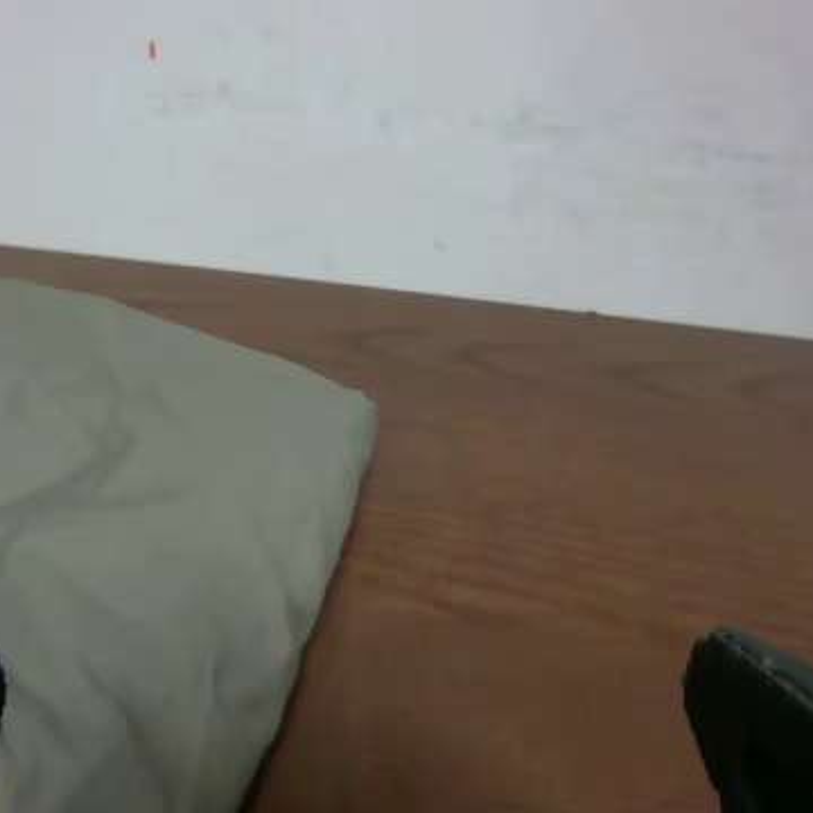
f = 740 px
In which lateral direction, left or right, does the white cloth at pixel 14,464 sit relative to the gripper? Left.
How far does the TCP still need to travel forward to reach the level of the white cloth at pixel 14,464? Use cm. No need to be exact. 18 centimetres.
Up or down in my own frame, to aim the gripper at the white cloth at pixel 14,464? Down.
